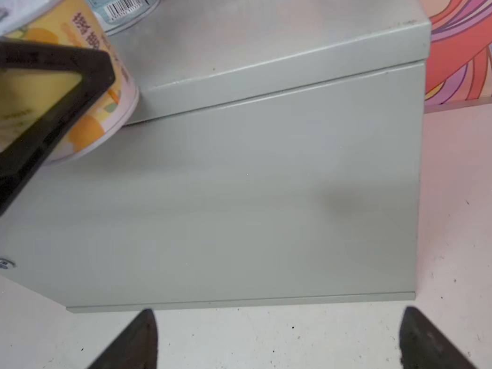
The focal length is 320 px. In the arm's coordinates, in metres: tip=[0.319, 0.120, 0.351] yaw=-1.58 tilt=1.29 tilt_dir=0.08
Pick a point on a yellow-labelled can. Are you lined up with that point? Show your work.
Yellow-labelled can: at (59, 25)
Where the gripper would land if lowered straight down: below the picture
Gap right in the picture ≈ -0.084 m
Gap up in the picture ≈ 0.113 m
Picture right, in the arm's axes = (cos(yaw), sin(yaw)) = (cos(-1.58), sin(-1.58)) = (-0.009, -1.000)
Picture up, in the arm's axes = (-sin(yaw), cos(yaw)) = (1.000, -0.009)
Move = gap right × picture right + gap up × picture up = -0.084 × (-0.009, -1.000) + 0.113 × (1.000, -0.009) = (0.114, 0.083) m
Goal = tip + move = (0.319, 0.120) + (0.114, 0.083) = (0.433, 0.203) m
Length of the move = √(0.114² + 0.083²) = 0.141 m
Lined up (within 0.02 m)? 0.141 ≥ 0.02, so no
